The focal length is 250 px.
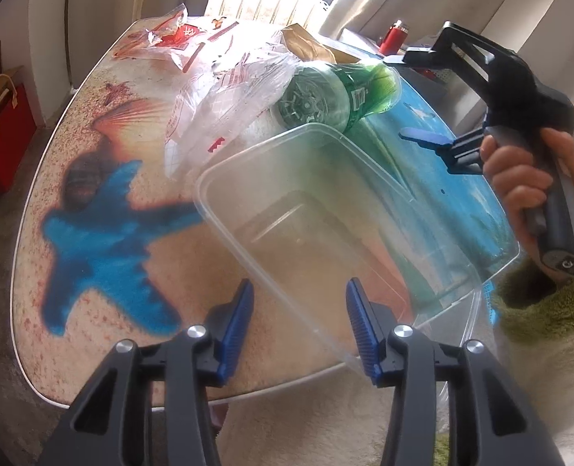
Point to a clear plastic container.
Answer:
(341, 229)

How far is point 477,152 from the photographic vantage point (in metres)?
0.190

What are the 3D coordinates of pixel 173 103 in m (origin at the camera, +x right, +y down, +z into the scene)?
(-0.105, -0.116, 0.190)

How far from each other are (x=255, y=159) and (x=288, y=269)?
0.089 metres

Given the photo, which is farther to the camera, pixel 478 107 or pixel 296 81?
pixel 478 107

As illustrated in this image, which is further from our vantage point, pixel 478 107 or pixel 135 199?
pixel 478 107

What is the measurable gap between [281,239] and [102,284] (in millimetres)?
113

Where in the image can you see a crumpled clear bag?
[226,99]

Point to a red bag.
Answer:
(2, 127)

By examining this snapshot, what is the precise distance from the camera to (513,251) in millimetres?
264

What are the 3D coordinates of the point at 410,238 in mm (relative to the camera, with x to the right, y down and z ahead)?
(104, 5, 195)

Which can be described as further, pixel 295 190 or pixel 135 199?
pixel 295 190

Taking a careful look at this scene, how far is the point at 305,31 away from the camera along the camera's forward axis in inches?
8.15

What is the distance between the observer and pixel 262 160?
0.185m

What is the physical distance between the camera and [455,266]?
0.199 meters

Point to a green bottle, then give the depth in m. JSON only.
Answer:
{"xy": [336, 95], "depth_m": 0.163}

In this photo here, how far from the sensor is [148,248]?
0.128 metres

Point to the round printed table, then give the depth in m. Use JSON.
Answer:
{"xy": [96, 168], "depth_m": 0.137}

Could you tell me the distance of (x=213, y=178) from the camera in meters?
0.163

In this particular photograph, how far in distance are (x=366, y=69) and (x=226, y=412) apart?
0.295m

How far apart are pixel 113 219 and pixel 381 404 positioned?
0.677 ft

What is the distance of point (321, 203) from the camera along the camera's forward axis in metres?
0.182
